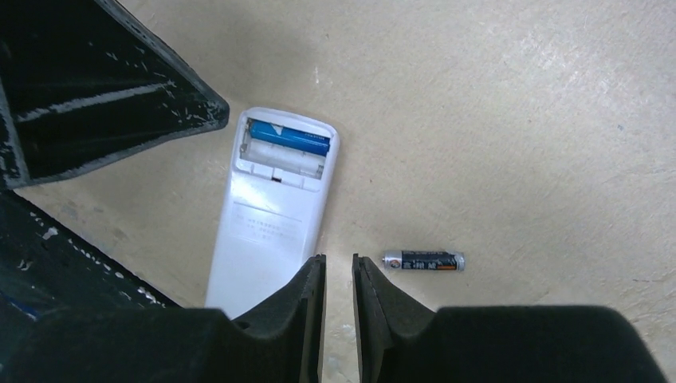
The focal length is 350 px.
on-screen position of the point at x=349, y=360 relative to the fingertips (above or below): Below.
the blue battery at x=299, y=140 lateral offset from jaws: 0.02m left.
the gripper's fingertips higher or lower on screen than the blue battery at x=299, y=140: Lower.
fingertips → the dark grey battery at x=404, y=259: 0.05m.
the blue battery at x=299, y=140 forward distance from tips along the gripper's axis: 0.06m.
